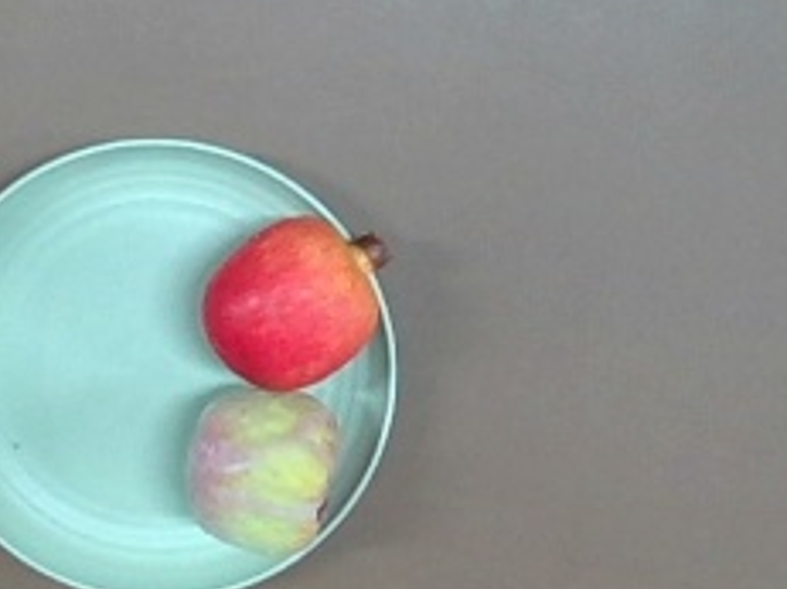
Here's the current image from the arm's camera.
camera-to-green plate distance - 0.636 m
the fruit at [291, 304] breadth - 0.077 m
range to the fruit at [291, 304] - 0.548 m
